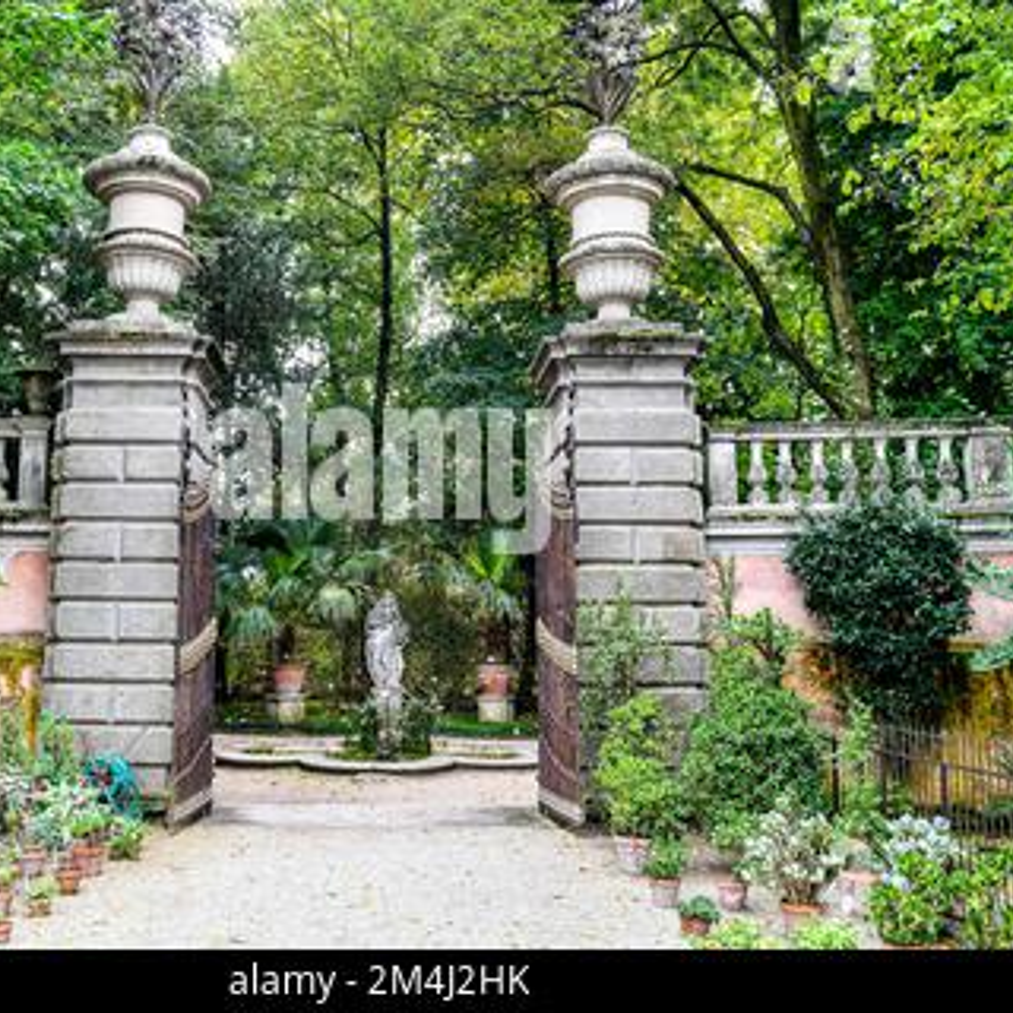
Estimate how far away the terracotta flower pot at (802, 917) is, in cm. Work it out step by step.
Opposite edges: (781, 915), (823, 915)
Actual size ≈ 22.7 cm
Apparent size = 823 - 781 = 42 px
Focal length ≈ 1080 px
Distance = focal length · actual size / apparent size = 1080 · 22.7 / 42 = 583.7 cm
